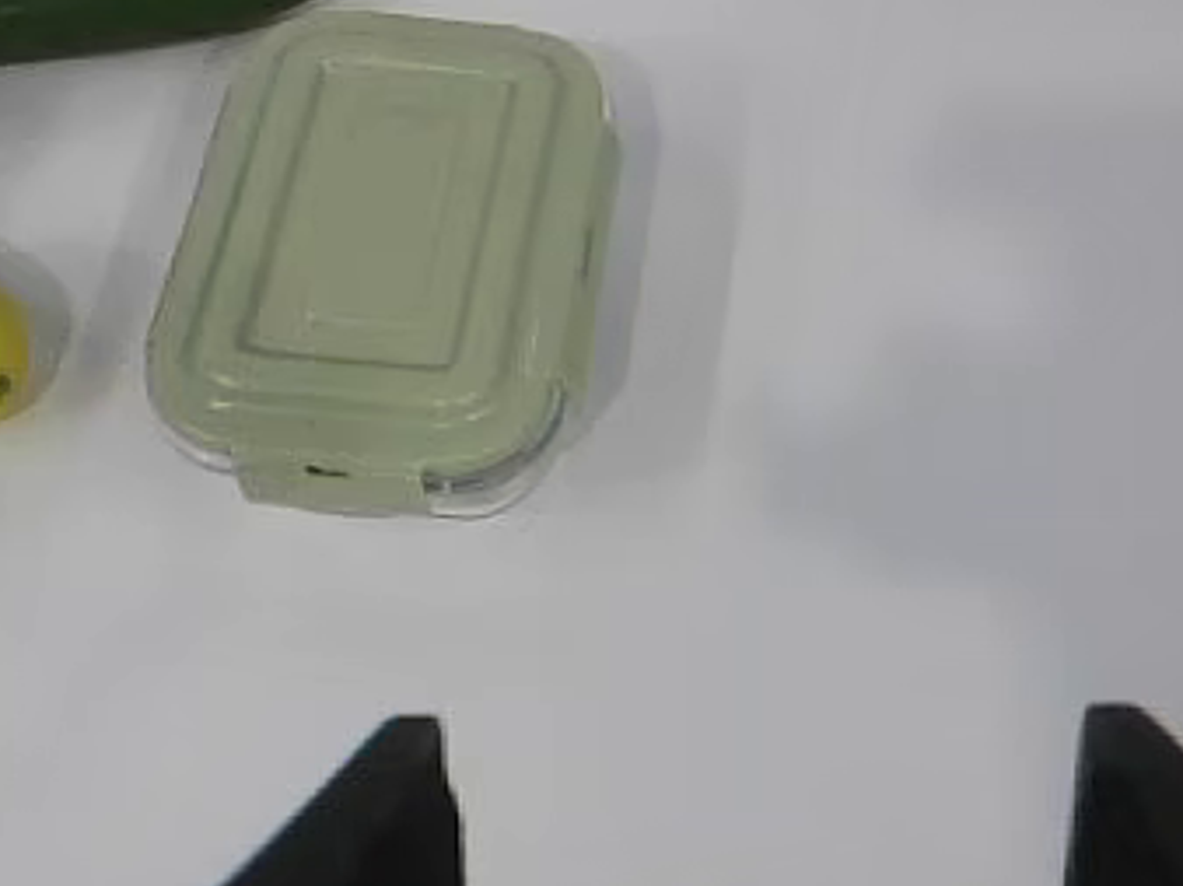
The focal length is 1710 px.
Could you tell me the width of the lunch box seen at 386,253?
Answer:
4.2 in
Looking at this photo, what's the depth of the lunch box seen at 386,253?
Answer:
17.3 in
